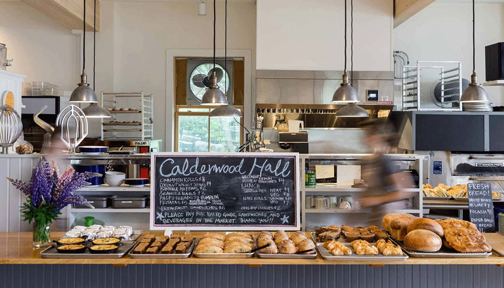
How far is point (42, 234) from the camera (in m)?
2.78
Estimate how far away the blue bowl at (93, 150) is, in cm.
433.6
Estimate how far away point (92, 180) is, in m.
4.41
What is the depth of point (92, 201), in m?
4.38
